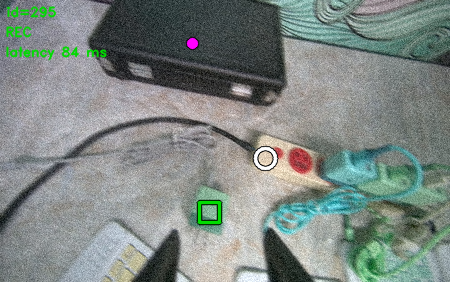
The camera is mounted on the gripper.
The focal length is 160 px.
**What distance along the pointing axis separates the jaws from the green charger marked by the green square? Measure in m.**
0.073 m.

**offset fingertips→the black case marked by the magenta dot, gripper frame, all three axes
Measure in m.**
0.046 m to the left; 0.108 m up; 0.228 m forward.

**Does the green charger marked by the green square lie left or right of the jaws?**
Left.

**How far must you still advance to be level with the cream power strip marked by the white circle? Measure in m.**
0.134 m.

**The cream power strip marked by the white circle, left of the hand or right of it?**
Right.

